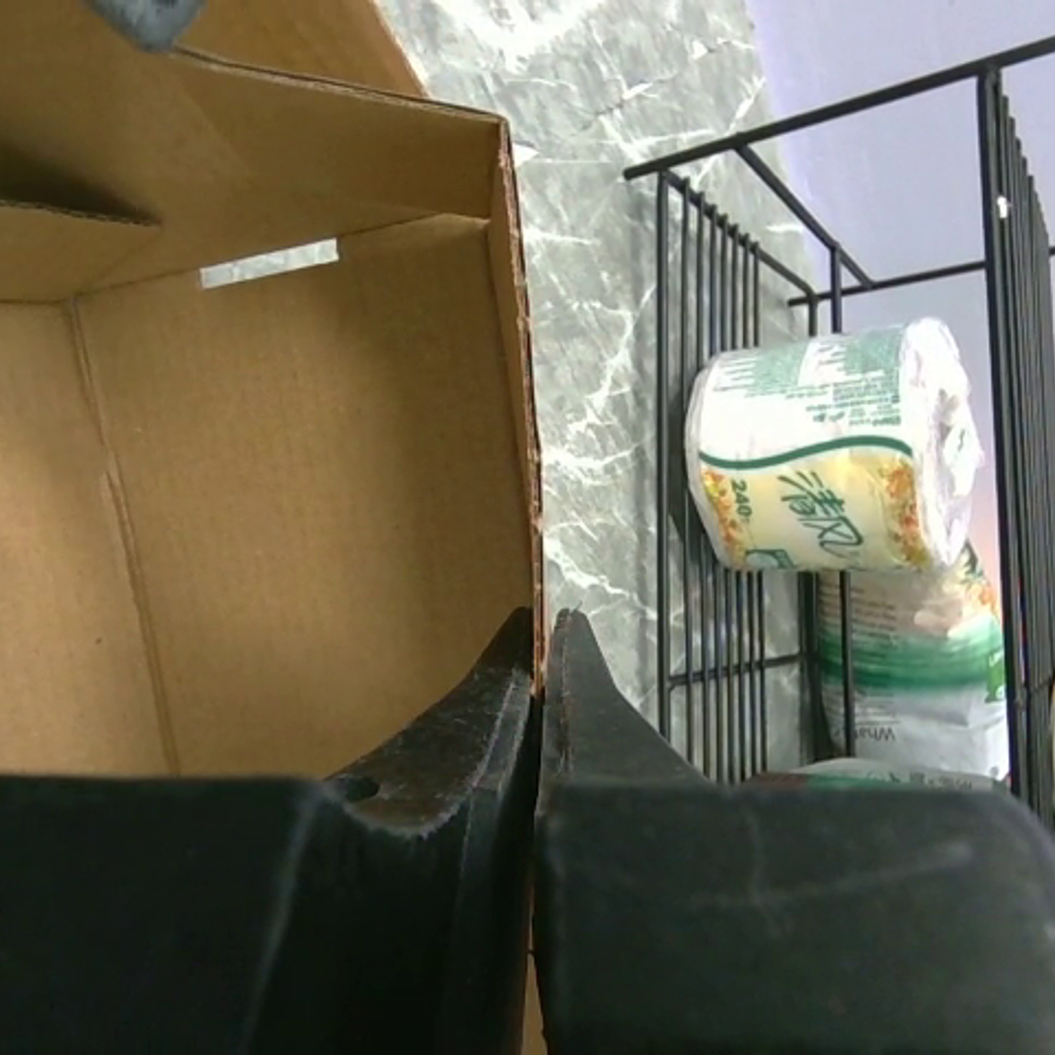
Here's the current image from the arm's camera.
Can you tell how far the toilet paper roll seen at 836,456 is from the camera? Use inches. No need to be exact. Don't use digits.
thirteen inches
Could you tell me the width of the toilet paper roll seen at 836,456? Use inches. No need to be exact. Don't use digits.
five inches
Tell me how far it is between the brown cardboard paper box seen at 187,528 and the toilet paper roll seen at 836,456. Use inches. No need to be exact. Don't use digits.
nine inches
